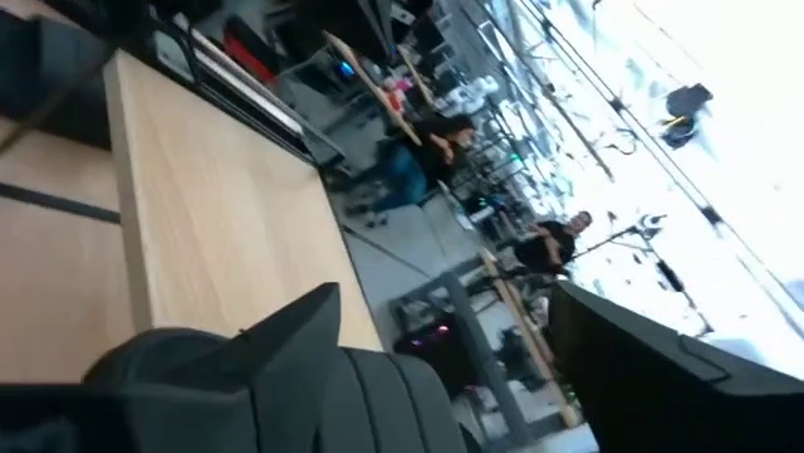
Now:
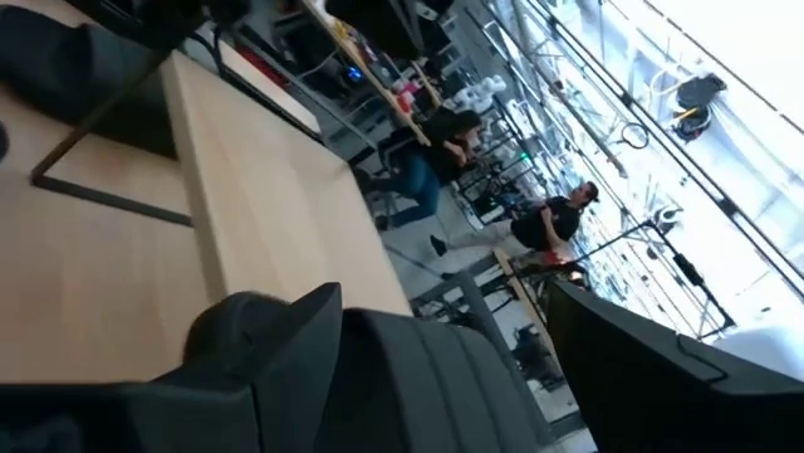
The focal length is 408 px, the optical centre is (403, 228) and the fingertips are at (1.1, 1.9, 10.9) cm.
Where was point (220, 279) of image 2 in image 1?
[146, 303]
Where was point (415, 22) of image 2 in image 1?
[387, 24]
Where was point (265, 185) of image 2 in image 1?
[214, 197]
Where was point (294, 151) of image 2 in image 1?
[254, 158]
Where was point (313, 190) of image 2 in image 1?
[274, 199]
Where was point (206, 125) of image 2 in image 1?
[148, 133]
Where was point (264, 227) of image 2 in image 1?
[208, 242]
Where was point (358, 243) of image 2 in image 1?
[320, 255]
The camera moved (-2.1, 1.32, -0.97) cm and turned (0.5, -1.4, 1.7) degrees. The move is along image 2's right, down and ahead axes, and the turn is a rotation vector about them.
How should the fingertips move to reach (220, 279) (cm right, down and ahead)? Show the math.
Same point in image 1: (146, 303)
Lens distortion: small
Corrected for the turn = (146, 303) rotated by (-0.5, 1.4, -1.7) degrees = (162, 313)
Disparity in x = 162 - 220 = -58 px
Pixels from centre = 162 - 403 = -241 px
Depth = (focal length * move right - pixels from centre * move ahead) / disparity = (408 * (-2.1) - (-241) * (-0.97)) / (-58) = (-856.8 - 233.77) / (-58) = -1090.57 / (-58) = 18.8 cm
Right of the camera = (x - centre x) * depth / focal length = (220 - 403) * 18.8 / 408 = -8.4 cm
Down from the camera = (y - centre y) * depth / focal length = (279 - 228) * 18.8 / 408 = 2.4 cm
From the fingertips = (right, down, depth) - fingertips = (-8.4, 2.4, 18.8) - (1.1, 1.9, 10.9) = (-9.5, 0.5, 7.9) cm
Between the fingers? no
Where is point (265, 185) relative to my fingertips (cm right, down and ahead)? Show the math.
Same point in image 1: (214, 197)
Lens distortion: small
Corrected for the turn = (214, 197) rotated by (-0.5, 1.4, -1.7) degrees = (225, 206)
Disparity in x = 225 - 265 = -40 px
Pixels from centre = 225 - 403 = -178 px
Depth = (focal length * move right - pixels from centre * move ahead) / disparity = (408 * (-2.1) - (-178) * (-0.97)) / (-40) = (-856.8 - 172.66) / (-40) = -1029.46 / (-40) = 25.7 cm
Right of the camera = (x - centre x) * depth / focal length = (265 - 403) * 25.7 / 408 = -8.7 cm
Down from the camera = (y - centre y) * depth / focal length = (185 - 228) * 25.7 / 408 = -2.7 cm
From the fingertips = (right, down, depth) - fingertips = (-8.7, -2.7, 25.7) - (1.1, 1.9, 10.9) = (-9.8, -4.6, 14.8) cm
Between the fingers? no
